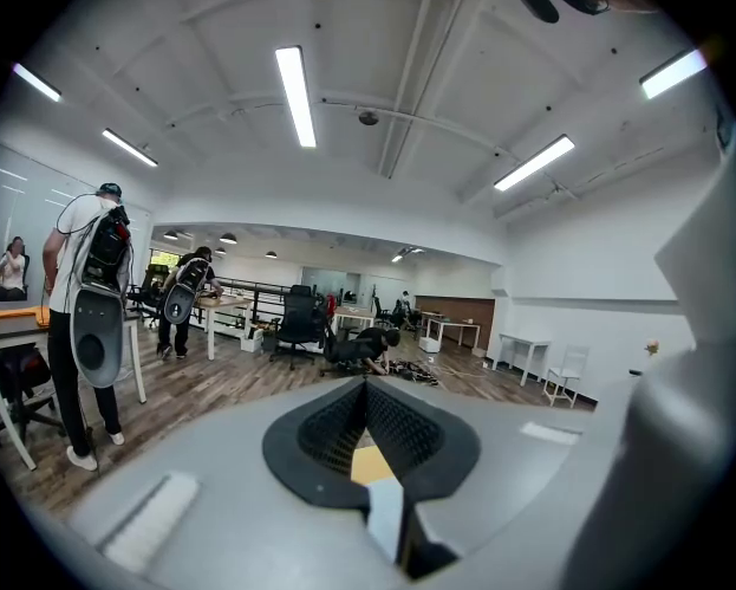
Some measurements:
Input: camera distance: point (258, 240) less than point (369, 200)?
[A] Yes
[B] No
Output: B
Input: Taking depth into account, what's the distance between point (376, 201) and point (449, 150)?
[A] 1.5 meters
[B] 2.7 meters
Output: A
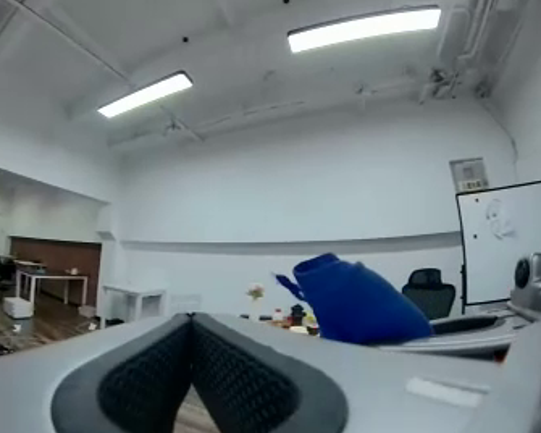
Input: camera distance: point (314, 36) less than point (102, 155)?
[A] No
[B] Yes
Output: B
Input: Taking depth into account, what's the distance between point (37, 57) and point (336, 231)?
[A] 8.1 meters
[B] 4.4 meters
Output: B
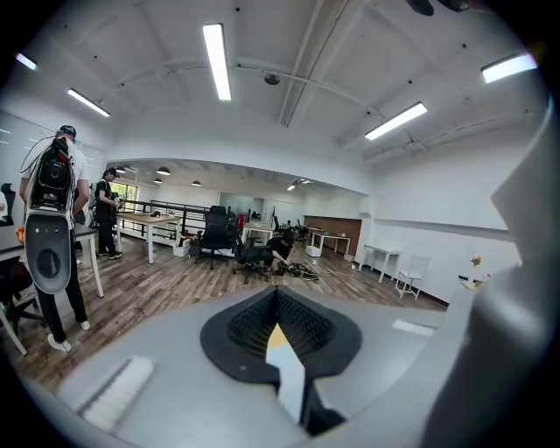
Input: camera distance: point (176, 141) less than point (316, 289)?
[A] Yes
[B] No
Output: B
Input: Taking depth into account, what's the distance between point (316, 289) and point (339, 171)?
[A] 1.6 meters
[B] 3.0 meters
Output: B
